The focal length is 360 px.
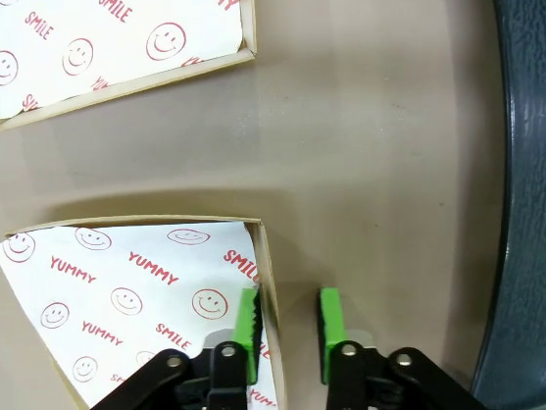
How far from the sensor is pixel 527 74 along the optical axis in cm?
11.3

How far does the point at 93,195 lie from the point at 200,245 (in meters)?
0.059

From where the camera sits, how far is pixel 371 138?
0.135 m

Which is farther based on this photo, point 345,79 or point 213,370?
point 345,79

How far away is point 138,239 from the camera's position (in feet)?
0.482

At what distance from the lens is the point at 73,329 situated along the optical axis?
161 millimetres

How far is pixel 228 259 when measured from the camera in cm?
15.2

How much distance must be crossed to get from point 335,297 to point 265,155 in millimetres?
63

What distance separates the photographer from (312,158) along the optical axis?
0.140 m

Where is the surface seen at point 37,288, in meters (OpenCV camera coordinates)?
(-0.117, 0.041, 0.146)

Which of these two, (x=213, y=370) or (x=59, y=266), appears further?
(x=59, y=266)

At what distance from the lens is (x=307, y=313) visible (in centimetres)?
16.0

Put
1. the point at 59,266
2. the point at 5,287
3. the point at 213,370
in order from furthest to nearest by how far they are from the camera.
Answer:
the point at 5,287
the point at 59,266
the point at 213,370

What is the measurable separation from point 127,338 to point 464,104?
0.640 feet

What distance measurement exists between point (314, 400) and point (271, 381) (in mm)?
29

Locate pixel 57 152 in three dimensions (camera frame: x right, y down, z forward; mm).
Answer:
(-105, -26, 151)

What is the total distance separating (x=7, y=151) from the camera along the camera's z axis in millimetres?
155

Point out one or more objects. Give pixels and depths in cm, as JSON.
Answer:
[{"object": "empty box", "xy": [135, 224], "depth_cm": 15.2}]
